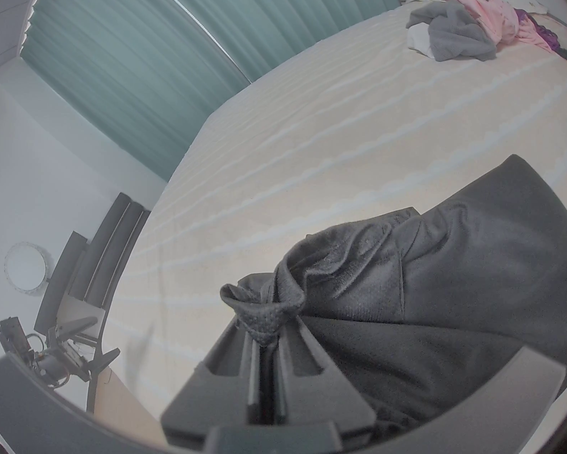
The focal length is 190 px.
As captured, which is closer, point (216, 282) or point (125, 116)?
point (216, 282)

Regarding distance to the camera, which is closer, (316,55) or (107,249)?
(316,55)

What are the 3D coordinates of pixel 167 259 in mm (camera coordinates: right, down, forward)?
(-256, 76, 365)

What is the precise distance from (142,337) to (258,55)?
166.7 centimetres

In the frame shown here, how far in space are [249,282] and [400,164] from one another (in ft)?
0.700

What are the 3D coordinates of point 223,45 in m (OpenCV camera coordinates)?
(-0.408, -1.325, 0.940)

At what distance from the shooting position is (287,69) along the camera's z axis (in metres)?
0.713

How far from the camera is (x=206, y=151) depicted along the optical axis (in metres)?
0.641

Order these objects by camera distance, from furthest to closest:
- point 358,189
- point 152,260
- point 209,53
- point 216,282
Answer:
point 209,53 > point 152,260 > point 216,282 > point 358,189

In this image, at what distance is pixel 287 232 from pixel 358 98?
11.09 inches

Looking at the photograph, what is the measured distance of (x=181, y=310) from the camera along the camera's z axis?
0.845 feet

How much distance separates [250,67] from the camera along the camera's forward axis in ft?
3.617

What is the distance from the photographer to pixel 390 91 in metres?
0.250

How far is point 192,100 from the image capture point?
1294 mm

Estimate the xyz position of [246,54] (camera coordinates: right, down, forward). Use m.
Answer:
(-0.238, -1.270, 1.014)

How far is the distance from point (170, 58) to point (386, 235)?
6.029 ft

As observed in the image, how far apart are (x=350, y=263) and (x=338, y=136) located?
21.2cm

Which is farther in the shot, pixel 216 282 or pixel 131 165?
pixel 131 165

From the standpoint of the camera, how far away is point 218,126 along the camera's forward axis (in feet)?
2.554

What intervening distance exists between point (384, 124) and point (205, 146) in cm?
69.6

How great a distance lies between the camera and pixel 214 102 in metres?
1.338

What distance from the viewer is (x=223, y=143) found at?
559 mm

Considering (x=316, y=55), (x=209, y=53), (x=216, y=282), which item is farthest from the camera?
(x=209, y=53)
